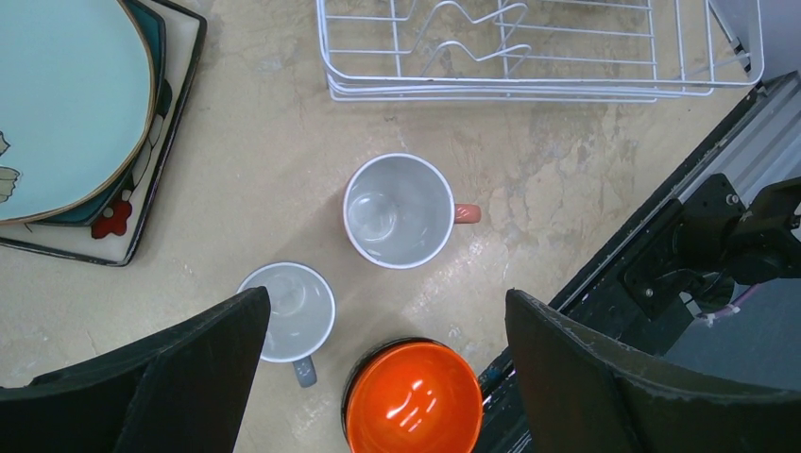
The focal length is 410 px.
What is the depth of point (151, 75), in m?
0.29
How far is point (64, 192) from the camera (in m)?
0.28
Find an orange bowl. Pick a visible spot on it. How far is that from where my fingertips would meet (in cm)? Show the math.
Where the fingertips would meet: pixel (385, 295), depth ≈ 14.8 cm
Orange bowl: pixel (416, 410), depth ≈ 34.4 cm
Forward = object depth - fingertip depth = 34.4 - 14.8 = 19.6 cm
Right of the fingertips ≈ 1.6 cm
Down from the fingertips ≈ 13.0 cm
Straight-line distance = √(forward² + right² + down²) = √(19.6² + 1.6² + 13.0²) = 23.6 cm
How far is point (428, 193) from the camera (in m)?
0.32
